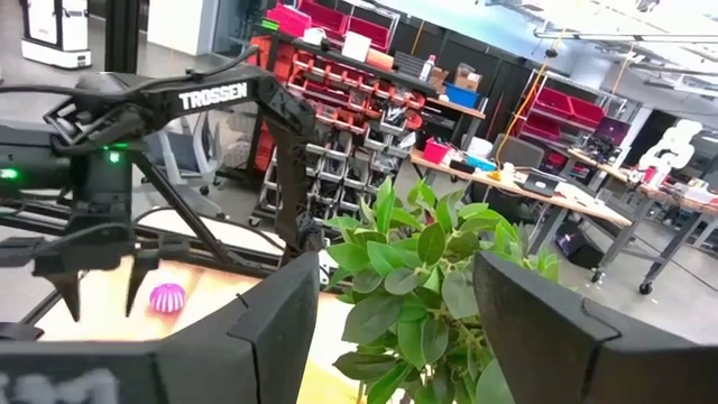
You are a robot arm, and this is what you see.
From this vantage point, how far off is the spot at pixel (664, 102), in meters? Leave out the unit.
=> 4.603
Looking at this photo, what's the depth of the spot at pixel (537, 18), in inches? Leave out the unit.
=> 182.9
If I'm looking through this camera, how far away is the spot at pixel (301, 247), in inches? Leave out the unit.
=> 28.6
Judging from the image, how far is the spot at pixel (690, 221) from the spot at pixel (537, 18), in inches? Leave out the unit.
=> 116.9
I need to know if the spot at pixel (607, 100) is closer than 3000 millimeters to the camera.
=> No
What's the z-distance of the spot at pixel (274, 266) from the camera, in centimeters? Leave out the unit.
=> 80.6
